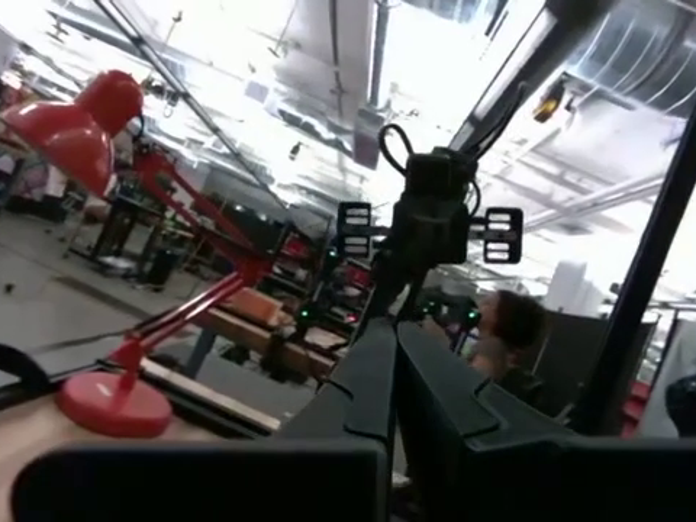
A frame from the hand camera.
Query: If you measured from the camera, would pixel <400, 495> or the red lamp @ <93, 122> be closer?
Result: The red lamp @ <93, 122>
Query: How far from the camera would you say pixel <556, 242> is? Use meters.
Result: 5.093 meters
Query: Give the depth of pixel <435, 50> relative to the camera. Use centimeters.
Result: 364.5 centimeters
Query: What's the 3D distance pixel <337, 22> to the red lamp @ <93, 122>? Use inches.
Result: 157.5 inches
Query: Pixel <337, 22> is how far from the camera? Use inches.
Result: 158.9 inches
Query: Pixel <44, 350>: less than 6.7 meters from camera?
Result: Yes
